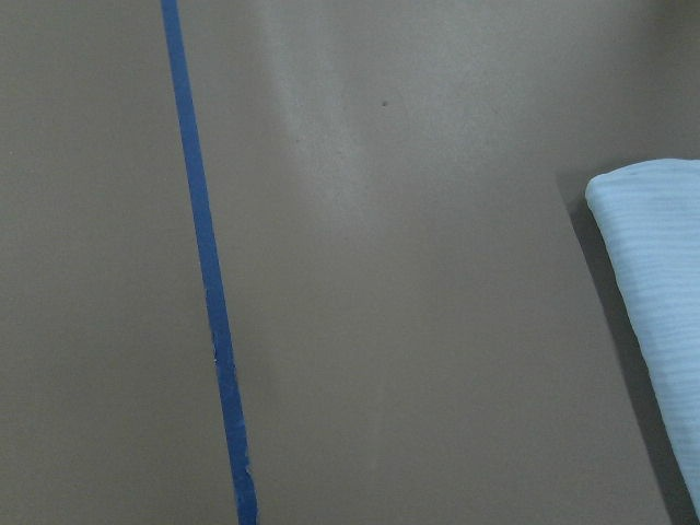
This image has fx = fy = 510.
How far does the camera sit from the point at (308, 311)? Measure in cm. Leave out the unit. 28.1
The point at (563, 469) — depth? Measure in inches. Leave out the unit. 10.6
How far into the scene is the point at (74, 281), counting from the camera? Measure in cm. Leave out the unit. 27.6
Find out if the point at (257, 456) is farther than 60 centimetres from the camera no
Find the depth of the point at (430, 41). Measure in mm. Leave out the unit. 336
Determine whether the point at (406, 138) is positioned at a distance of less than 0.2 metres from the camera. no
